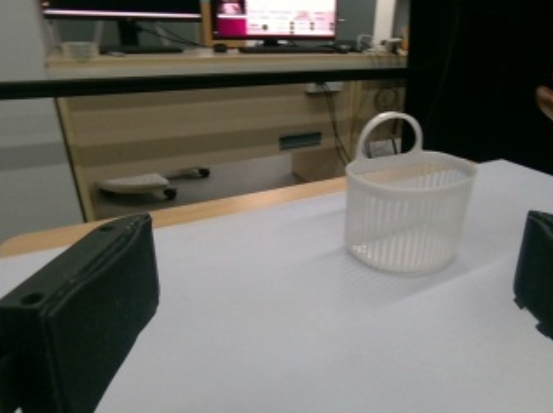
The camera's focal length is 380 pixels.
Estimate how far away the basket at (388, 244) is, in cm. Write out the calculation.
Physical size: about 11.7 cm
Edges: (348, 180), (465, 209)
Size in pixels = sqrt((465 - 348)^2 + (209 - 180)^2) = 121 px
Depth = focal length * physical size / size in pixels = 380 * 11.7 / 121 = 36.7 cm
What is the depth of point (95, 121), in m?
1.303
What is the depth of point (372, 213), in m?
0.357
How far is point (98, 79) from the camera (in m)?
0.999
